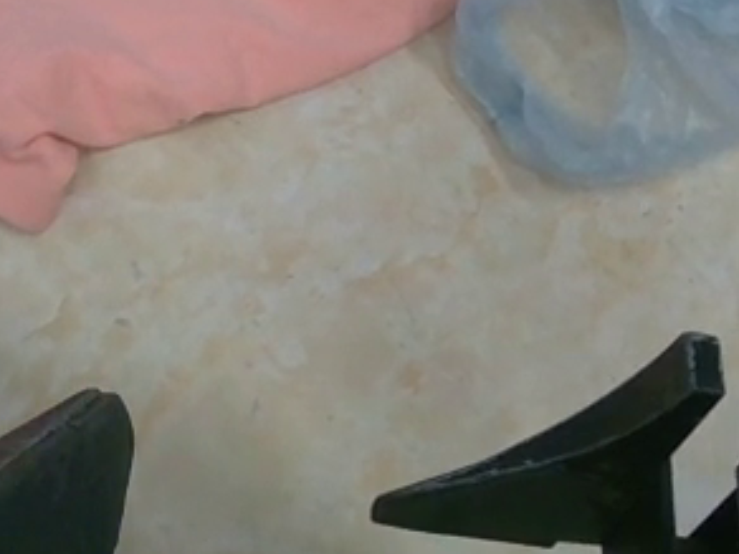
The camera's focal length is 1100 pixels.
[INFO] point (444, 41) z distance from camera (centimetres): 57.8
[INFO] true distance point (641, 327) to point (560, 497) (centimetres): 21.7
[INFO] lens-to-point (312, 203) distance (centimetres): 52.5
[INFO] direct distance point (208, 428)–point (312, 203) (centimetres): 12.0
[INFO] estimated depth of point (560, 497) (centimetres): 33.4
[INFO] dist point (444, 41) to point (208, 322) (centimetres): 20.2
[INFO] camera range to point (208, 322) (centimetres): 49.1
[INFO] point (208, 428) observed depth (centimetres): 47.2
